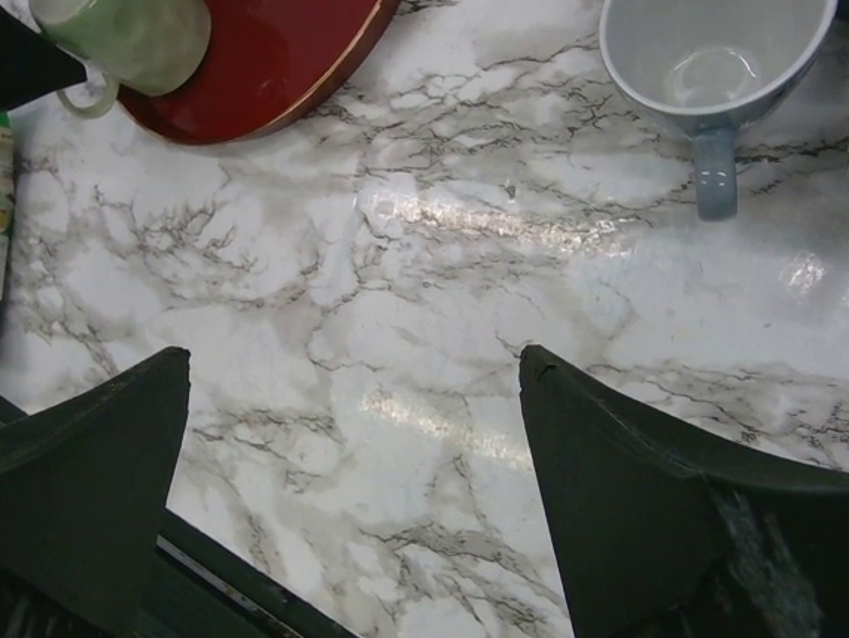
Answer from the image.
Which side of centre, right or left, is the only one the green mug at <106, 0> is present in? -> Left
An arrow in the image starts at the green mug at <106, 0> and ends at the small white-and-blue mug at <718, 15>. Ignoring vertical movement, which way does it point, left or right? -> Right
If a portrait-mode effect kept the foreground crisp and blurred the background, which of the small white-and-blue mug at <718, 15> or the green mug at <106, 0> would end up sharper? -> The small white-and-blue mug
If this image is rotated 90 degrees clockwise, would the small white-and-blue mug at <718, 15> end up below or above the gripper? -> Below
